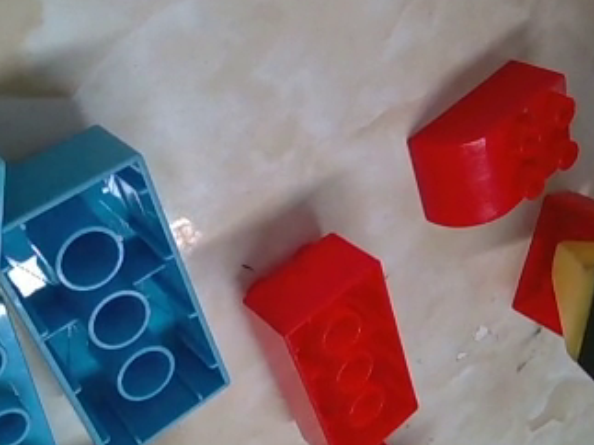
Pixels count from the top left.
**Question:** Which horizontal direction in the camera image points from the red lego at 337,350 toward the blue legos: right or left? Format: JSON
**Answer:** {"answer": "left"}

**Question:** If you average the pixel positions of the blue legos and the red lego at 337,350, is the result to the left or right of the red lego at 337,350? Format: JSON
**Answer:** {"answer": "left"}

